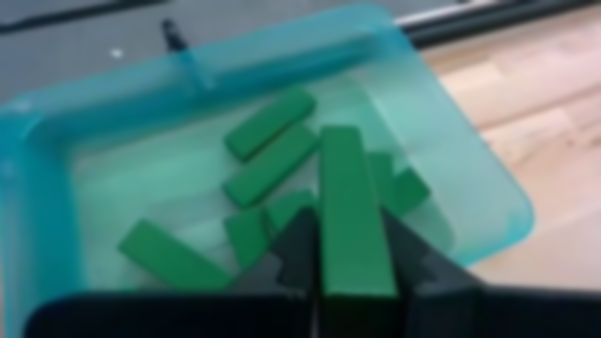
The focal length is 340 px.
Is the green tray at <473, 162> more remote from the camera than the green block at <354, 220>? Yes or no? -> yes
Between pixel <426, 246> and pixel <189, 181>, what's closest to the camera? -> pixel <426, 246>
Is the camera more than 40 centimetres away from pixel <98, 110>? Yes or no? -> no
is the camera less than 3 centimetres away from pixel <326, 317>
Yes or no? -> no
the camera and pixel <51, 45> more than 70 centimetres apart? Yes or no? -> yes
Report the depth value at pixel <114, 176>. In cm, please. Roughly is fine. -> 24
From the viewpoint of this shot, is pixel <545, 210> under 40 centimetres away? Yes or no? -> yes
